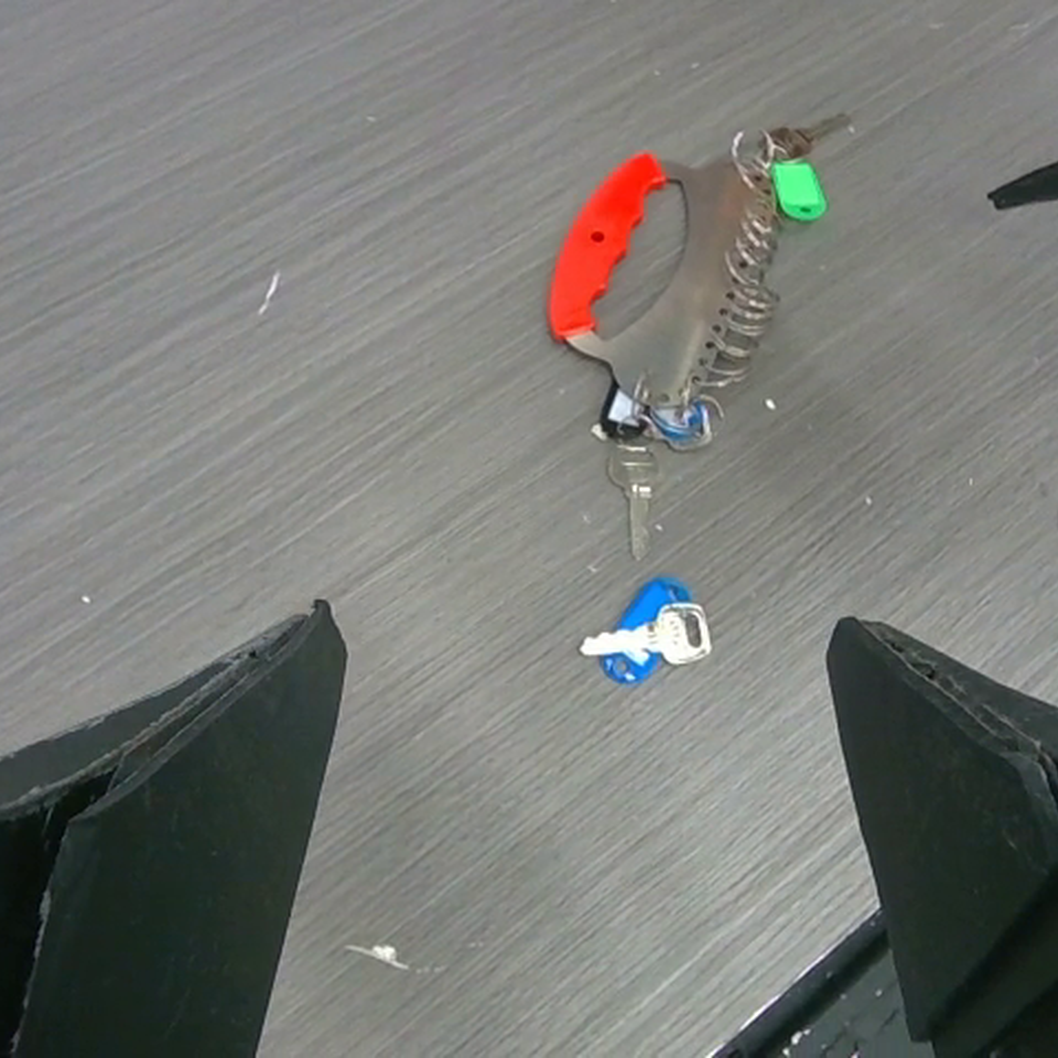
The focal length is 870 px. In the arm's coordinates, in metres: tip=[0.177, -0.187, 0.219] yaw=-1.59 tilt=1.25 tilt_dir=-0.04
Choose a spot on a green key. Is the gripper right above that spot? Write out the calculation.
Green key: pixel (801, 199)
Where the gripper would land: (573, 769)
Offset right in the image ≈ 0.111 m
Offset up in the image ≈ 0.270 m
Image right, in the arm's axes = (cos(yaw), sin(yaw)) = (cos(-1.59), sin(-1.59)) = (-0.019, -1.000)
Image up, in the arm's axes = (-sin(yaw), cos(yaw)) = (1.000, -0.019)
Move = offset right × image right + offset up × image up = 0.111 × (-0.019, -1.000) + 0.270 × (1.000, -0.019) = (0.268, -0.116) m
New position = tip + move = (0.177, -0.187) + (0.268, -0.116) = (0.445, -0.303) m
Distance to move = √(0.268² + (-0.116)²) = 0.292 m
Lined up (within 0.02 m)? 0.292 ≥ 0.02, so no
